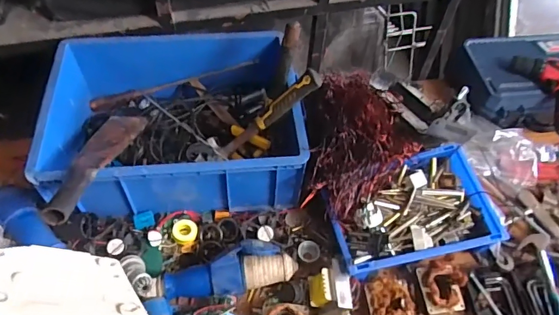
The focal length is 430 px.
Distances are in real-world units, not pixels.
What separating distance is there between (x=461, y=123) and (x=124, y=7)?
81.3 cm

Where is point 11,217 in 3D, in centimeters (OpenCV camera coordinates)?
(-47.8, 10.6, 77.3)

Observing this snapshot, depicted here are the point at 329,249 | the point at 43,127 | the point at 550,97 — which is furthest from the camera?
the point at 550,97

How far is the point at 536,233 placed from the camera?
0.893 m

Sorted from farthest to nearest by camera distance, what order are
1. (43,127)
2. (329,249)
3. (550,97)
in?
(550,97) > (329,249) > (43,127)

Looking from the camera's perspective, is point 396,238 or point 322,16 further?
point 322,16

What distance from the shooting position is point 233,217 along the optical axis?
880mm

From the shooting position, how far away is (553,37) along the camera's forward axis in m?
1.152

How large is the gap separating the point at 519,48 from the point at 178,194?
36.25 inches

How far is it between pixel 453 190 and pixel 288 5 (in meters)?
0.570

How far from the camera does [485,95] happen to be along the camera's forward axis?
103.0 centimetres

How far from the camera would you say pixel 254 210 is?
87.6cm

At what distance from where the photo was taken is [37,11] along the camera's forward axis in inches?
38.26

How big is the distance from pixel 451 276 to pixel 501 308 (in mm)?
122

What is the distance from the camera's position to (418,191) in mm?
851

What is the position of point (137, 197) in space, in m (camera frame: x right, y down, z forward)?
(-0.277, 0.077, 0.845)

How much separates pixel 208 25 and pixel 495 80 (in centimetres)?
69.2

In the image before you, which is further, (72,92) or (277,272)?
(72,92)

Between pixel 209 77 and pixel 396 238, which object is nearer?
pixel 396 238

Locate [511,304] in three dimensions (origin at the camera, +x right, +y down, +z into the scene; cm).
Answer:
(44.7, 28.4, 83.6)

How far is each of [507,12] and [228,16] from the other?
126.4cm

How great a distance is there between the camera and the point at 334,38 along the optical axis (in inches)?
56.96

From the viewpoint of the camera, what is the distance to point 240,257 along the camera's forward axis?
0.770m
